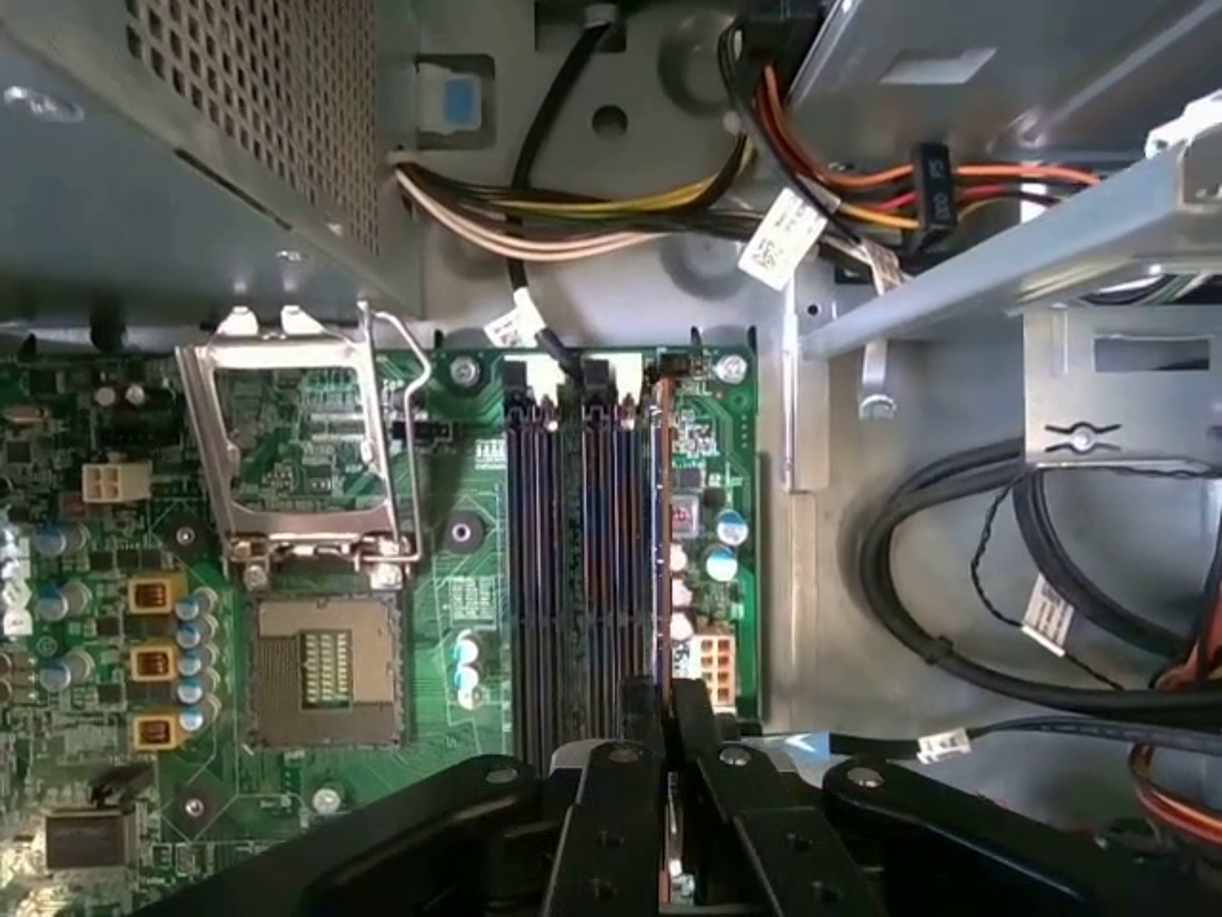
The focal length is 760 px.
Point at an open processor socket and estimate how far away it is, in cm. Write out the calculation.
Location: (327, 660)
Endpoints: (251, 672), (400, 672)
Span in the image = 400 - 251 = 149 px
Real span ≈ 4.1 cm
Depth = focal length * real span / span in the image = 760 * 4.1 / 149 = 20.9 cm
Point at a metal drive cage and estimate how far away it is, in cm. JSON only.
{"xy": [1070, 251], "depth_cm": 8.9}
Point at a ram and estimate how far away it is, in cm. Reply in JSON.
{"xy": [663, 537], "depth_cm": 19.7}
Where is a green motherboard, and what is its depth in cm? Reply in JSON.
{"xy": [461, 575], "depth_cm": 20.6}
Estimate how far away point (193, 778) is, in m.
0.206
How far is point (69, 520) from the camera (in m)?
0.202
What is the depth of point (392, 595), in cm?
20.4
